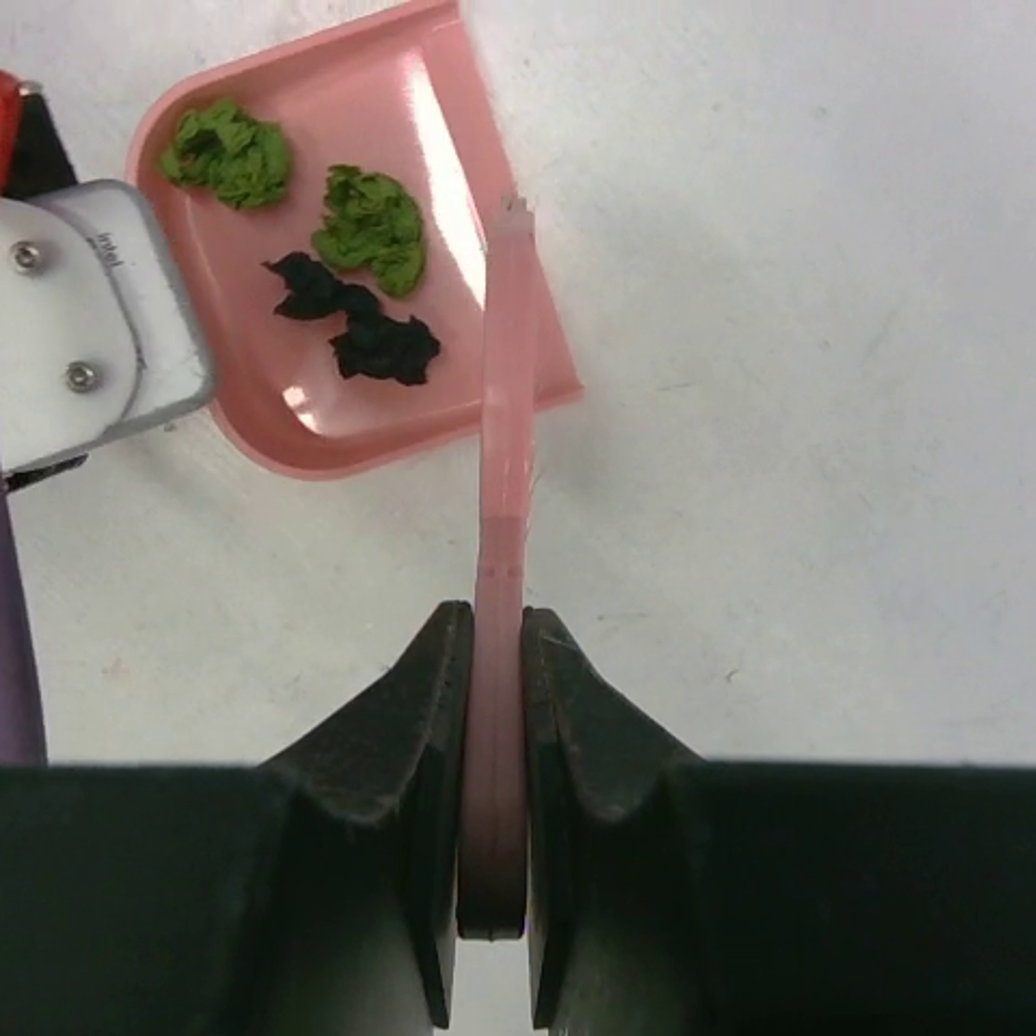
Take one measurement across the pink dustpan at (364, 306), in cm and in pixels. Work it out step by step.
True size ≈ 14.9 cm
Edge pixels: (279, 49), (413, 450)
Apparent size = sqrt((413 - 279)^2 + (450 - 49)^2) = 423 px
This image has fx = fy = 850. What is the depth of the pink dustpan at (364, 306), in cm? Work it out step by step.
Distance = focal length * true size / apparent size = 850 * 14.9 / 423 = 29.9 cm
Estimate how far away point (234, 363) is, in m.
0.32
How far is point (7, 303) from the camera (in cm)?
13.3
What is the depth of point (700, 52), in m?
0.30
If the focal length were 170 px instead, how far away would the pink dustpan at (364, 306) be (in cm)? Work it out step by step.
Distance = focal length * true size / apparent size = 170 * 14.9 / 423 = 6.0 cm
